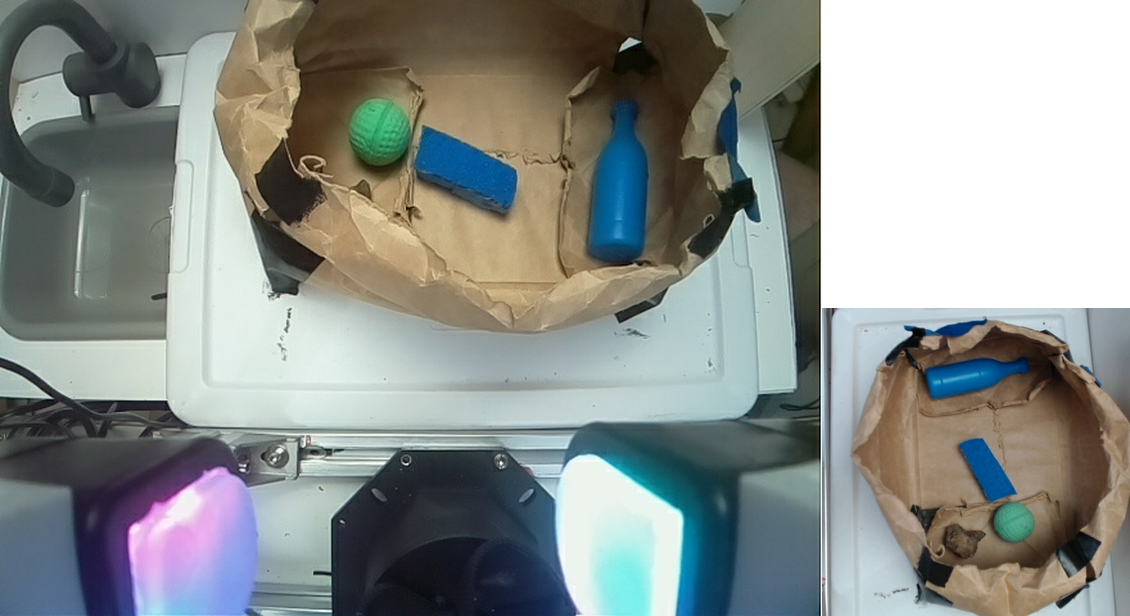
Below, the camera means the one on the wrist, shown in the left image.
[request] Please work out how wide the green ball seen at (381, 131) is. Give it in m.
[reply] 0.039 metres
[request] Determine whether the black faucet seen at (77, 64) or the sink seen at (77, 244) is closer to the camera.
[reply] the black faucet
[request] Depth to the green ball seen at (381, 131), please. Give it in m.
[reply] 0.257 metres
